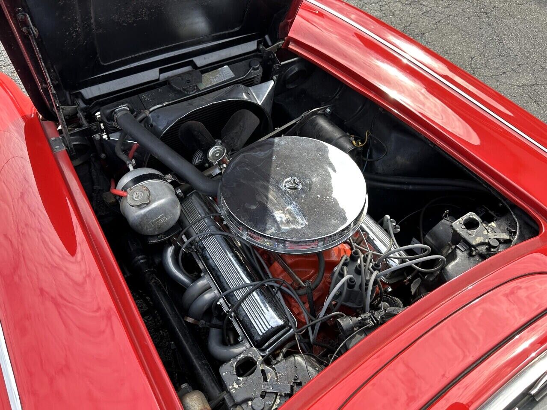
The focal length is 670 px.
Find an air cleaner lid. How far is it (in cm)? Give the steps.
Position in the image: (293, 195)
Edge pixels: (220, 190), (366, 200)
Span in pixels = √((366 − 220)² + (200 − 190)²) = 146 px
True span ≈ 38.5 cm
Depth = focal length × true span / span in pixels = 670 × 38.5 / 146 = 176.7 cm
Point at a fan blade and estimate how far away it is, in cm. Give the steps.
Position in the image: (239, 129)
Edge pixels: (226, 148), (251, 112)
Span in pixels = √((251 − 226)² + (148 − 112)²) = 44 px
True span ≈ 12.8 cm
Depth = focal length × true span / span in pixels = 670 × 12.8 / 44 = 194.9 cm
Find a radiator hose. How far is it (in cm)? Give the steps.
Position in the image: (165, 153)
Edge pixels: (115, 113), (217, 194)
Span in pixels = √((217 − 115)² + (194 − 113)²) = 130 px
True span ≈ 34.8 cm
Depth = focal length × true span / span in pixels = 670 × 34.8 / 130 = 179.4 cm
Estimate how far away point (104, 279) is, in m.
1.544
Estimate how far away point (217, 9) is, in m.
1.892
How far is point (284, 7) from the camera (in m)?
1.984
